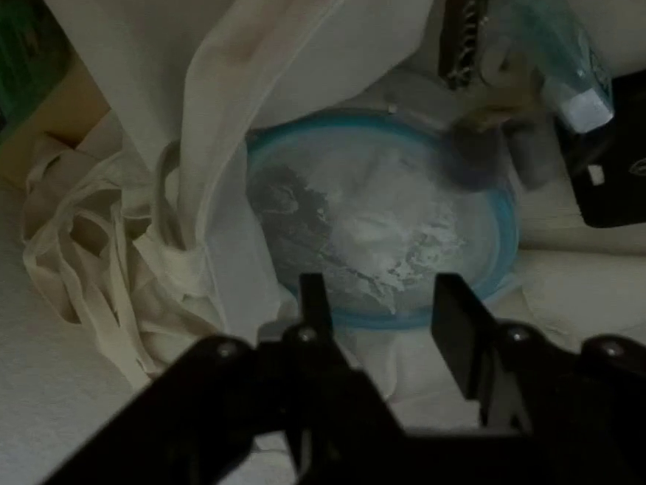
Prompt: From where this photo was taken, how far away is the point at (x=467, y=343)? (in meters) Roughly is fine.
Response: 0.14 m

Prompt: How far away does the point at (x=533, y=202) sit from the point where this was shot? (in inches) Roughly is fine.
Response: 14 in

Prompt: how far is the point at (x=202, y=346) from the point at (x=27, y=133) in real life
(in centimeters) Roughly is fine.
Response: 37 cm

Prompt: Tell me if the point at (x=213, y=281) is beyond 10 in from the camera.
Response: No

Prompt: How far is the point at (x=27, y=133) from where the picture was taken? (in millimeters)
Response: 410 mm

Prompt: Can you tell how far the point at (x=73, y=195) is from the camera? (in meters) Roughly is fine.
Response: 0.38 m

